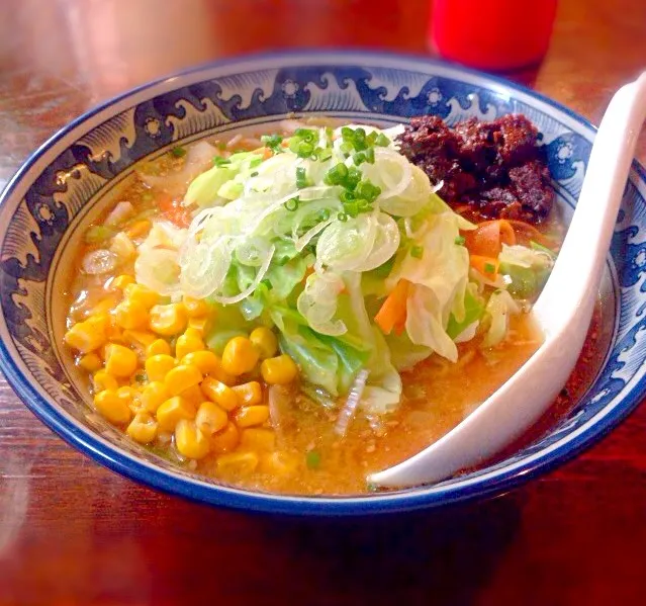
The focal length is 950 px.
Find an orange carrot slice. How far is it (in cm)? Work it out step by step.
Position in the image: (394, 310)
Edges: (385, 334), (403, 279)
Apparent size = √((403 − 385)² + (334 − 279)²) = 58 px
True size ≈ 1.6 cm
Depth = focal length × true size / apparent size = 950 × 1.6 / 58 = 26.2 cm
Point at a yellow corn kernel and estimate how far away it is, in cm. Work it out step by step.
Position in the image: (88, 334)
Edges: (69, 345), (107, 322)
Apparent size = √((107 − 69)² + (345 − 322)²) = 44 px
True size ≈ 1.3 cm
Depth = focal length × true size / apparent size = 950 × 1.3 / 44 = 28.1 cm
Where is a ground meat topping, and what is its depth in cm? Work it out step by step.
Position in the image: (484, 165)
Edges: (403, 133), (553, 193)
Apparent size = √((553 − 403)² + (193 − 133)²) = 162 px
True size ≈ 5.4 cm
Depth = focal length × true size / apparent size = 950 × 5.4 / 162 = 31.7 cm
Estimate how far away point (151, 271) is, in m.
0.292
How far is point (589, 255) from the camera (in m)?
0.277
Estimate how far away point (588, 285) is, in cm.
27.1
